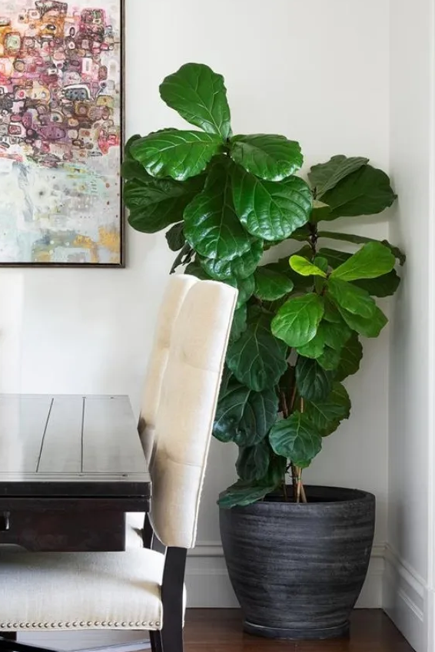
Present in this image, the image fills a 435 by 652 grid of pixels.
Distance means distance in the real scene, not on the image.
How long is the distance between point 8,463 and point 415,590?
170 centimetres

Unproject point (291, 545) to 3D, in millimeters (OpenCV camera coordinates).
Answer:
(224, 666, 3333)

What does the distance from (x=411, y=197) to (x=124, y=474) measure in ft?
5.74

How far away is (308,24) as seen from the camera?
3736 millimetres

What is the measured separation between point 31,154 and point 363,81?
1.17m

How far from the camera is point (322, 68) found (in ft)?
12.3

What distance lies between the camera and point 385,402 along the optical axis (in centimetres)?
379

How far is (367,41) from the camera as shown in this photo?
3.75m

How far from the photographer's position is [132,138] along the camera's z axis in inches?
138

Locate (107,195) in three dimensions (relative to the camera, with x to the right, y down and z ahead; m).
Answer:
(-0.38, -0.45, 3.68)

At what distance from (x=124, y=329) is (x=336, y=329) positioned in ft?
2.64

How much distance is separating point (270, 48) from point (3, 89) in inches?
36.6

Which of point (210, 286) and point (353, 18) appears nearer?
point (210, 286)

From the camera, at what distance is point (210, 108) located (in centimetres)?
332

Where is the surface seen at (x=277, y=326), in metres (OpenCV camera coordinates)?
(0.18, 0.00, 3.19)

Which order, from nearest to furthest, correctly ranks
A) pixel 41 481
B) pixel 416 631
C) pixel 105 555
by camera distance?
1. pixel 41 481
2. pixel 105 555
3. pixel 416 631

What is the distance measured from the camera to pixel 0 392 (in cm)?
319

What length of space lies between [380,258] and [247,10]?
1043mm

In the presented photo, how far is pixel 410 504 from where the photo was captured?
3.46 m

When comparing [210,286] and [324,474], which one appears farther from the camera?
[324,474]

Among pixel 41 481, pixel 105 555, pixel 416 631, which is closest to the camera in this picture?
pixel 41 481

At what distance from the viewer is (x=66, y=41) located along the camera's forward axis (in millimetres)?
3645

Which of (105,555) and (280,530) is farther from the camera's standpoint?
(280,530)
